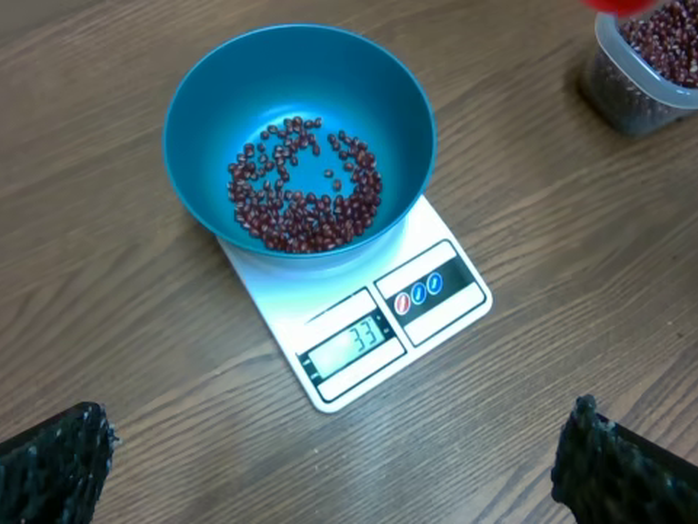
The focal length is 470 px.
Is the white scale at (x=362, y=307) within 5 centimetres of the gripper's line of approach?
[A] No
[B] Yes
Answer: A
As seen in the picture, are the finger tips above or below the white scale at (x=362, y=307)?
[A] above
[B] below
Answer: B
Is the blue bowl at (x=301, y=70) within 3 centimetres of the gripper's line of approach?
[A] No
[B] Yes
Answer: A
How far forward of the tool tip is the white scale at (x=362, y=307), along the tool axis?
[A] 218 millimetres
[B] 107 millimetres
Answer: A
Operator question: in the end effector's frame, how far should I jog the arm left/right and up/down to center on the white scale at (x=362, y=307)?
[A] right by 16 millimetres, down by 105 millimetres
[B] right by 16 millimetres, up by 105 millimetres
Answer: A
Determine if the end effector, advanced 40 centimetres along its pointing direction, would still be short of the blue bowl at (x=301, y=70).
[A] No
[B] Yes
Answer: A
